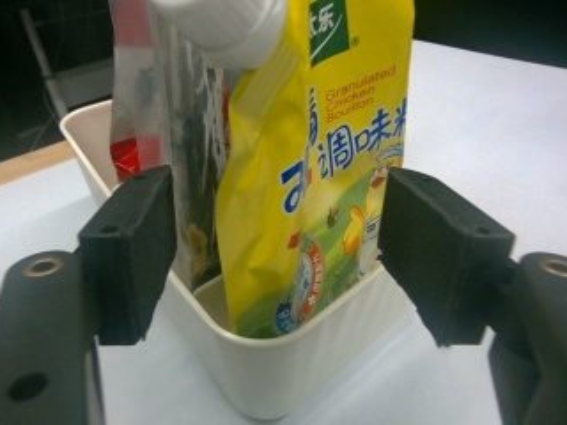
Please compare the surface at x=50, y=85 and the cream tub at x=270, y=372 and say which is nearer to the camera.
The cream tub at x=270, y=372.
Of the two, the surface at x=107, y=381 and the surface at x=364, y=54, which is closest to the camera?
The surface at x=364, y=54.
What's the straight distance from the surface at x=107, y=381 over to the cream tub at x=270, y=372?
~11.4 cm.
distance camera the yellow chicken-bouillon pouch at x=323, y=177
~16.4 cm.
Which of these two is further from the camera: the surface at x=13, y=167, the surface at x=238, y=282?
The surface at x=13, y=167.
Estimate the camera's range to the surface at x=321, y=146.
~15.7 cm.
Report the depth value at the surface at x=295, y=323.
~15.2 cm.
